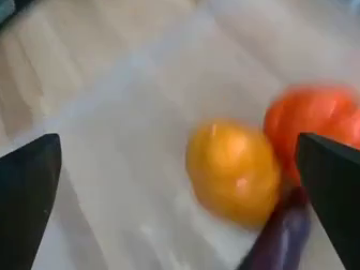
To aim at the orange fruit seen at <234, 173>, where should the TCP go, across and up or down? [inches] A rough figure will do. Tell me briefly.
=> Just 2 in right and 3 in down.
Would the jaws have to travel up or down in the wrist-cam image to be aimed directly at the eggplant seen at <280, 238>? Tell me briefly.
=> The gripper should go down.
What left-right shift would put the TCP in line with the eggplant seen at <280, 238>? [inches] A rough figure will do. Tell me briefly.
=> Something like 3 in right.
